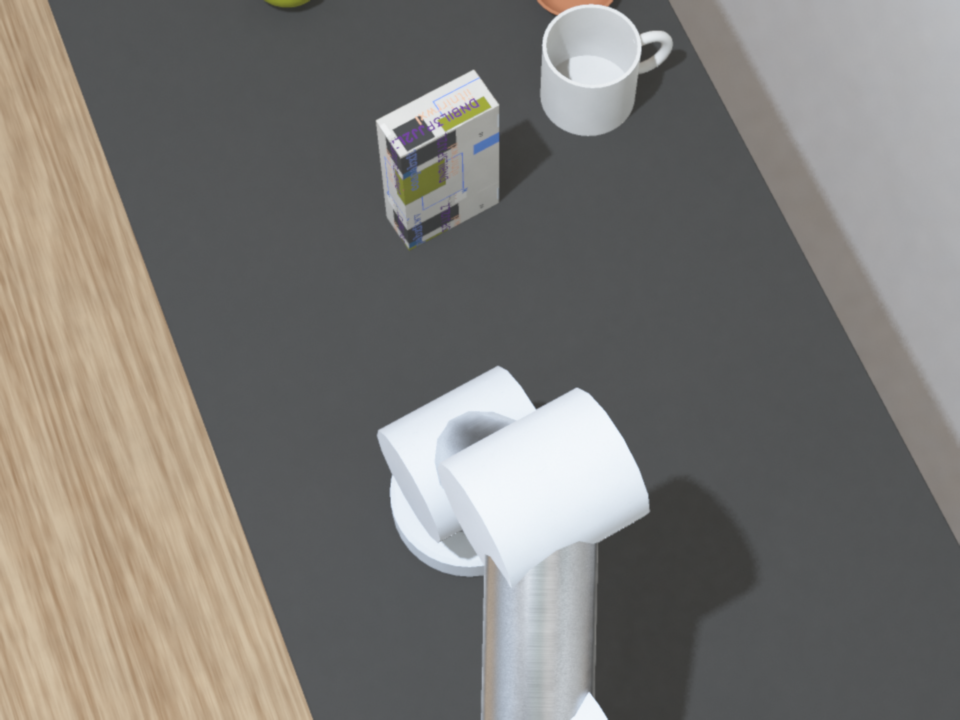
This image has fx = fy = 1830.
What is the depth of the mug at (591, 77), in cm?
167.4
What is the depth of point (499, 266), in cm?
166.0
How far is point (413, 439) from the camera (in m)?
1.416
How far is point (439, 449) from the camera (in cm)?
139.9
